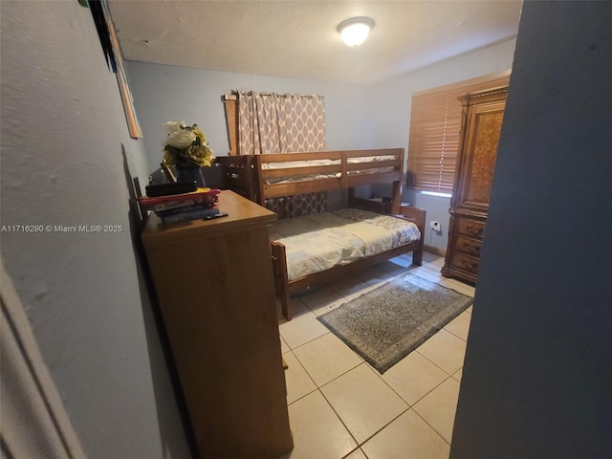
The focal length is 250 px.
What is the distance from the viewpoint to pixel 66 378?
9.4 inches

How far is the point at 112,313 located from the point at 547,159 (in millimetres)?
888

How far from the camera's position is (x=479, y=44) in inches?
90.5

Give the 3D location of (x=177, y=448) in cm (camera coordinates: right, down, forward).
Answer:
(-40, 68, 77)

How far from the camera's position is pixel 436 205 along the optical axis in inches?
120

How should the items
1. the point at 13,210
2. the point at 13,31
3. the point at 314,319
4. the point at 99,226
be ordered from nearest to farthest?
the point at 13,210
the point at 13,31
the point at 99,226
the point at 314,319

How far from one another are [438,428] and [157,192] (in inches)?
63.3

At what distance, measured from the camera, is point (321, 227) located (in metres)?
2.75

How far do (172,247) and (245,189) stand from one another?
1.62 meters

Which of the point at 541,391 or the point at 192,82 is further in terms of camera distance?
the point at 192,82

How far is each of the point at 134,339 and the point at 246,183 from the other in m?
1.84

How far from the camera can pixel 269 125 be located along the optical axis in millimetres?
2895

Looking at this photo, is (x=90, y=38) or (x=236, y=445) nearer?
(x=90, y=38)

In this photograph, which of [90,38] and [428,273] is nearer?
[90,38]

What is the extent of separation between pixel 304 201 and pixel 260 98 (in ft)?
4.38

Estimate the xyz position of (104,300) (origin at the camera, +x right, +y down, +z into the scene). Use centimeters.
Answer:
(-31, 11, 38)

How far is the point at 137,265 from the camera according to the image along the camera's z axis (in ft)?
2.14

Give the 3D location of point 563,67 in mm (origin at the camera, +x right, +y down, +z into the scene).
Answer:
(514, -323, 494)

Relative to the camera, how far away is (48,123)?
291mm

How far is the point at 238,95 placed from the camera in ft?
8.97

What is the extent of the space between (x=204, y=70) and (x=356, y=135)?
6.96 ft

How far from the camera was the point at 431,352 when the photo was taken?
1646 millimetres

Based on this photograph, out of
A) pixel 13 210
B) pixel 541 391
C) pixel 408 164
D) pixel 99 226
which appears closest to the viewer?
pixel 13 210
